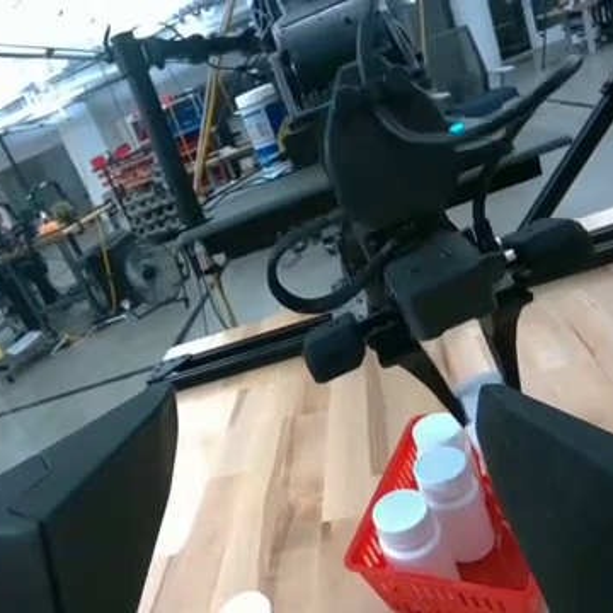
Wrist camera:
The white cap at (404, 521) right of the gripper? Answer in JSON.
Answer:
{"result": true}
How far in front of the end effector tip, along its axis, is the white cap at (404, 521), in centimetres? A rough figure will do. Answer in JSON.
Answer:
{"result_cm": 17}
